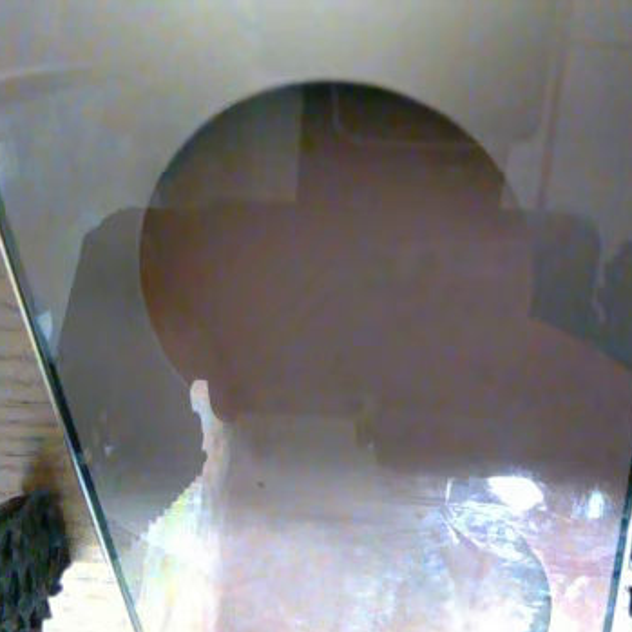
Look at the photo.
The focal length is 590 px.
Q: How long is a straight line from the fingertips to the phone located at x=339, y=198?
A: Around 0.056 m to the phone located at x=339, y=198.
